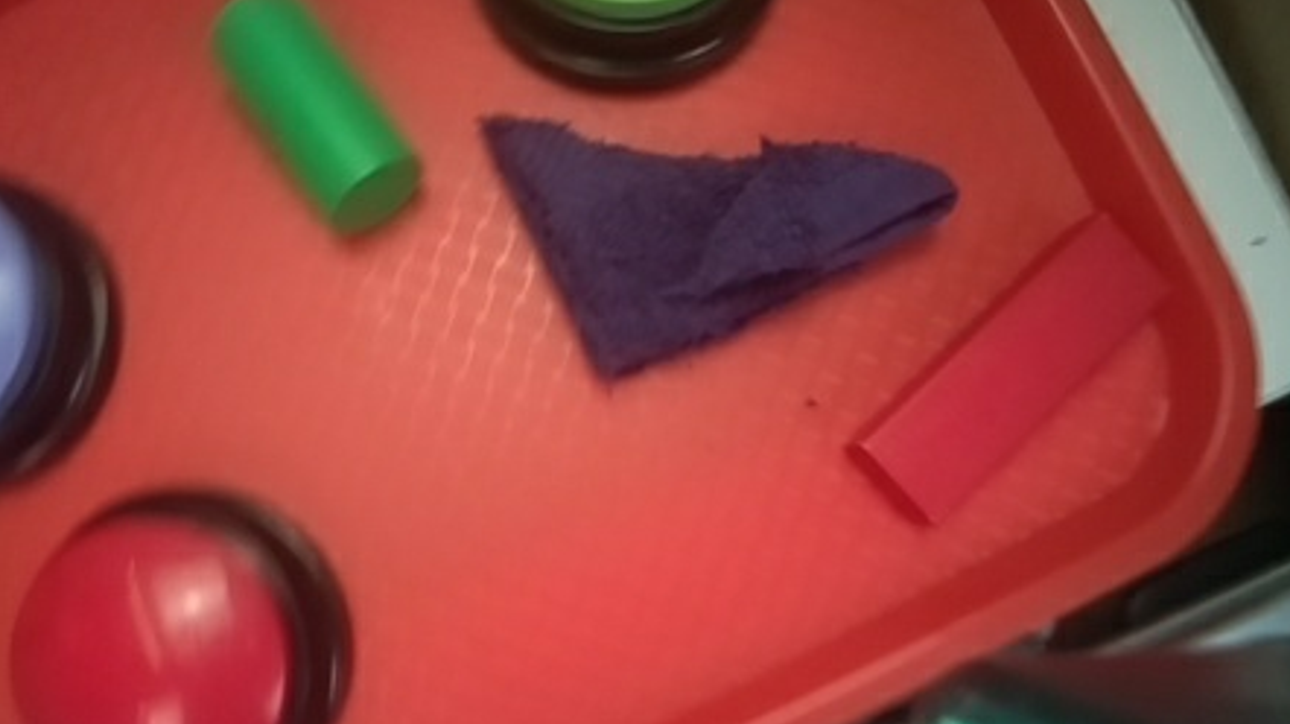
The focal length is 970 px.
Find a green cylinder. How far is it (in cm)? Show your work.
Pixel: (310, 106)
Endpoints: (232, 0), (393, 215)
Size in pixels = sqrt((393 - 232)^2 + (215 - 0)^2) = 269 px
Physical size ≈ 7.3 cm
Depth = focal length * physical size / size in pixels = 970 * 7.3 / 269 = 26.3 cm
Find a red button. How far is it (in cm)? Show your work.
Pixel: (153, 640)
Endpoints: (27, 593), (288, 704)
Size in pixels = sqrt((288 - 27)^2 + (704 - 593)^2) = 284 px
Physical size ≈ 7.1 cm
Depth = focal length * physical size / size in pixels = 970 * 7.1 / 284 = 24.2 cm
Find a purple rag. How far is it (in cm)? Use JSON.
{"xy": [672, 252], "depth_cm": 25.5}
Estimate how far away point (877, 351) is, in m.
0.26
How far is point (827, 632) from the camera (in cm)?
25.9
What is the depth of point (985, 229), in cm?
26.1
